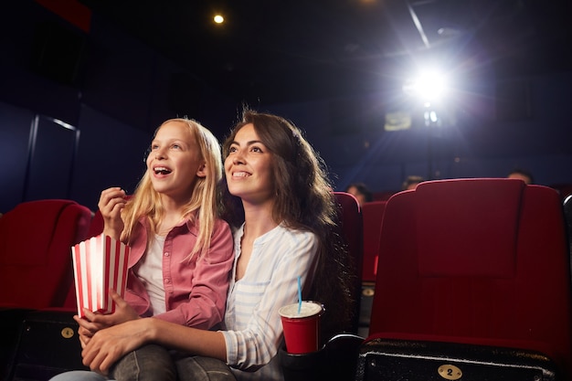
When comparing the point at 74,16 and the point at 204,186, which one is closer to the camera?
the point at 204,186

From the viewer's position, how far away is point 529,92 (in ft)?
19.5

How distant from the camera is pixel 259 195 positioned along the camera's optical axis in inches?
47.7

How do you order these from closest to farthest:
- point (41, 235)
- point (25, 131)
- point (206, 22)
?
point (41, 235)
point (25, 131)
point (206, 22)

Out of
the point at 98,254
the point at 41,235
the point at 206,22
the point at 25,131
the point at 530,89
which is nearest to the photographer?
the point at 98,254

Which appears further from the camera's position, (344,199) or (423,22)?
(423,22)

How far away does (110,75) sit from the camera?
4469 mm

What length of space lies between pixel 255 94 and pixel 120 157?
8.38 ft

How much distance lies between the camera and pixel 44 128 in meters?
3.80

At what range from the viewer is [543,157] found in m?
5.86

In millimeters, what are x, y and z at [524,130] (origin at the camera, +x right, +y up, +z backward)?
(2936, 744, -5965)

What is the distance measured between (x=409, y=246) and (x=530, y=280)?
0.29 m

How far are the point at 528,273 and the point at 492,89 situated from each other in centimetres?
558

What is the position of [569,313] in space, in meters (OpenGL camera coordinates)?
(0.62, -0.27, -1.06)

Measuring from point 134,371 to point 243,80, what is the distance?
5.58m

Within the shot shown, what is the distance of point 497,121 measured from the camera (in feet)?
20.0

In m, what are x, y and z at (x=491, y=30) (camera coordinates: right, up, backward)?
(2.04, 1.59, -4.81)

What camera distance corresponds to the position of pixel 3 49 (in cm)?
347

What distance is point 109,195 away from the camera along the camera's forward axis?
1.20 metres

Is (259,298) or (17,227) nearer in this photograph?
(259,298)

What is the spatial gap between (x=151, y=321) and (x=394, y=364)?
471 millimetres

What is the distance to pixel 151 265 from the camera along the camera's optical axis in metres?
1.21

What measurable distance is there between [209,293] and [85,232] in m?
0.89
